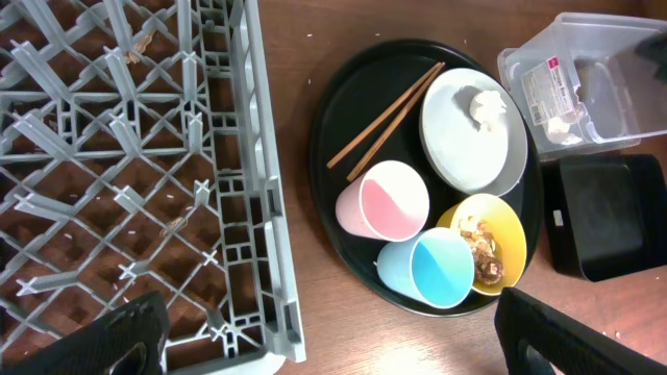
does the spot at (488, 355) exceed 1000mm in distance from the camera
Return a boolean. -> false
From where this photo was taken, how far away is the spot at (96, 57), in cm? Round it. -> approximately 32cm
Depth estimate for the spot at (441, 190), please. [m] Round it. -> approximately 0.45m
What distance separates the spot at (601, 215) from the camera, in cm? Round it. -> approximately 56cm
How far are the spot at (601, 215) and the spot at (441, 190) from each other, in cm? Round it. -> approximately 32cm
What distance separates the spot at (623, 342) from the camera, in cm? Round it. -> approximately 53cm
